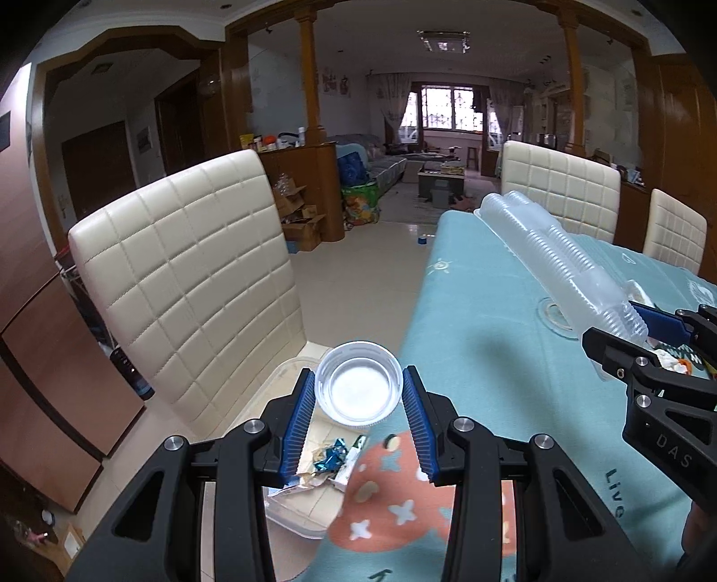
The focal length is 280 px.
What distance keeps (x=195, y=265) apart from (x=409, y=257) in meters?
1.810

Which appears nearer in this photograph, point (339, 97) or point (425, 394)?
point (425, 394)

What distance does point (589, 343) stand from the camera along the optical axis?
11.2cm

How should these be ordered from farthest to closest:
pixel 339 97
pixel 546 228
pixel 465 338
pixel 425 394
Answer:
pixel 339 97
pixel 465 338
pixel 546 228
pixel 425 394

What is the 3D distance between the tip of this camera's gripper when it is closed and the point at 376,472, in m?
0.099

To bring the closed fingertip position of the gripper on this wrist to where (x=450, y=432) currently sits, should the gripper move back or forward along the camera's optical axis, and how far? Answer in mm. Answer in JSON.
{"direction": "back", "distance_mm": 58}

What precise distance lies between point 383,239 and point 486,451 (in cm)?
235.3

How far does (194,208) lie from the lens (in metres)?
0.366

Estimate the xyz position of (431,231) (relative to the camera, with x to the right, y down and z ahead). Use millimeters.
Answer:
(678, -679, 2435)

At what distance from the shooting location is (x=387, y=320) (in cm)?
148.2

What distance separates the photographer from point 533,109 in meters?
3.088

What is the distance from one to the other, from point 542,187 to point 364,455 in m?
0.766

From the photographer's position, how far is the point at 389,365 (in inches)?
5.18

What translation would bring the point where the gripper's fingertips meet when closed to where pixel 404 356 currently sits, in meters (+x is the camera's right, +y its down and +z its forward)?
(0.047, 0.018, 0.143)

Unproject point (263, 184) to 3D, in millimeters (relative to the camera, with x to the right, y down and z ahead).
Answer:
(-183, -231, 474)

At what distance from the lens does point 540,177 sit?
0.568m

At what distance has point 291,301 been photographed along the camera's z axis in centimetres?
61.9

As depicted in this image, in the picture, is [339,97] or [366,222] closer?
[366,222]

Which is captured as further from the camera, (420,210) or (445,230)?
(420,210)

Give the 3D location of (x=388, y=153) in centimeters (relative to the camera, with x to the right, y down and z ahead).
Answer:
(60.3, -306.2, 498.6)

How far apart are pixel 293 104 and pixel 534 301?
2.677 m

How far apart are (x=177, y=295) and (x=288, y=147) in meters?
2.120

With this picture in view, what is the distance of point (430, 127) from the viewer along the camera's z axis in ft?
15.503

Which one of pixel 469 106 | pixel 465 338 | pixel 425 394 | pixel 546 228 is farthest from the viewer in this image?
pixel 469 106

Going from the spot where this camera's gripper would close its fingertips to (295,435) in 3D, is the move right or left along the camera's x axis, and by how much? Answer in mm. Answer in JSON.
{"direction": "left", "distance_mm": 20}

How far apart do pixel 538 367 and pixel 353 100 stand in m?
5.279

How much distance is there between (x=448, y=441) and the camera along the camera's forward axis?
7.1 cm
